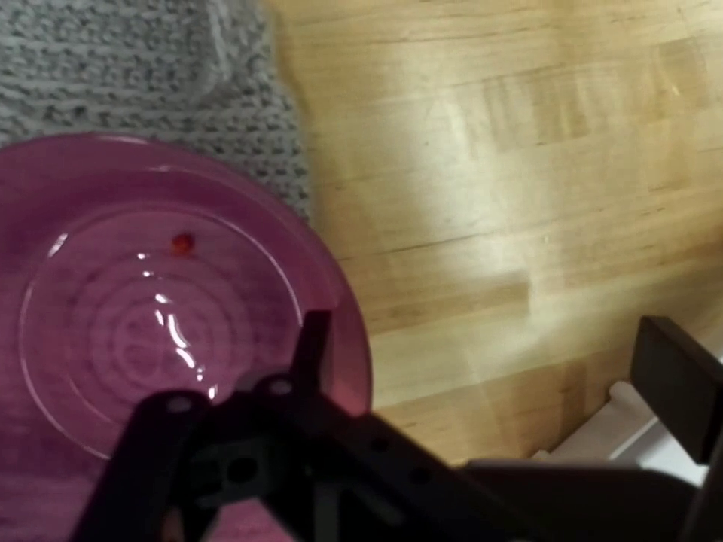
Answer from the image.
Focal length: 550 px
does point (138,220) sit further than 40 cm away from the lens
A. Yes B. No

B.

